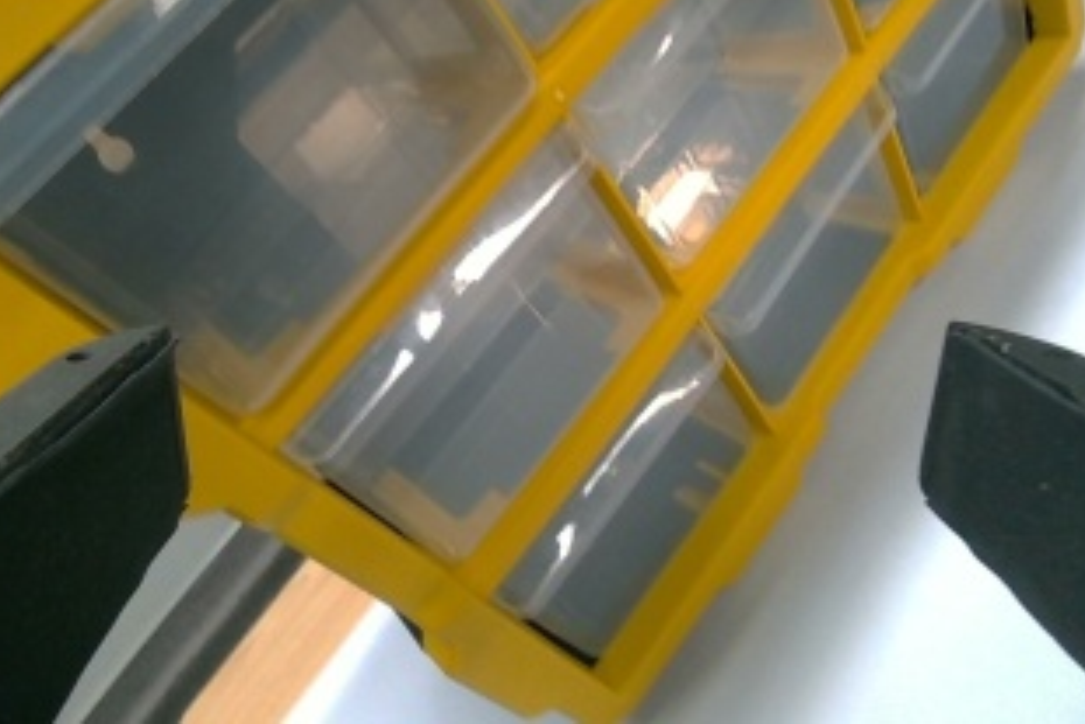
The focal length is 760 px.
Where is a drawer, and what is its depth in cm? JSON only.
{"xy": [218, 155], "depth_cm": 16.1}
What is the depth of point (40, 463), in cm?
6.3
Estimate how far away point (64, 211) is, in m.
0.15
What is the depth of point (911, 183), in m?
0.32
